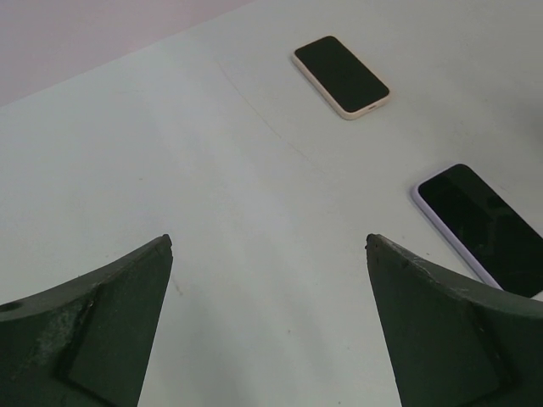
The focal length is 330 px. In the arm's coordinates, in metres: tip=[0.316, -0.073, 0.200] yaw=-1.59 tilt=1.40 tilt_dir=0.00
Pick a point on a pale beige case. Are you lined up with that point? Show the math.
Pale beige case: pixel (348, 114)
Going straight down, the gripper lands at: (293, 323)
Gap right in the image: about 0.079 m
Gap up in the image: about 0.248 m
Image right, in the arm's axes = (cos(yaw), sin(yaw)) = (cos(-1.59), sin(-1.59)) = (-0.019, -1.000)
Image up, in the arm's axes = (-sin(yaw), cos(yaw)) = (1.000, -0.019)
Move = gap right * image right + gap up * image up = 0.079 * (-0.019, -1.000) + 0.248 * (1.000, -0.019) = (0.246, -0.084) m
New position = tip + move = (0.316, -0.073) + (0.246, -0.084) = (0.562, -0.157) m
Distance to move = sqrt(0.246^2 + (-0.084)^2) = 0.260 m
Lined up (within 0.02 m)? 0.260 >= 0.02, so no
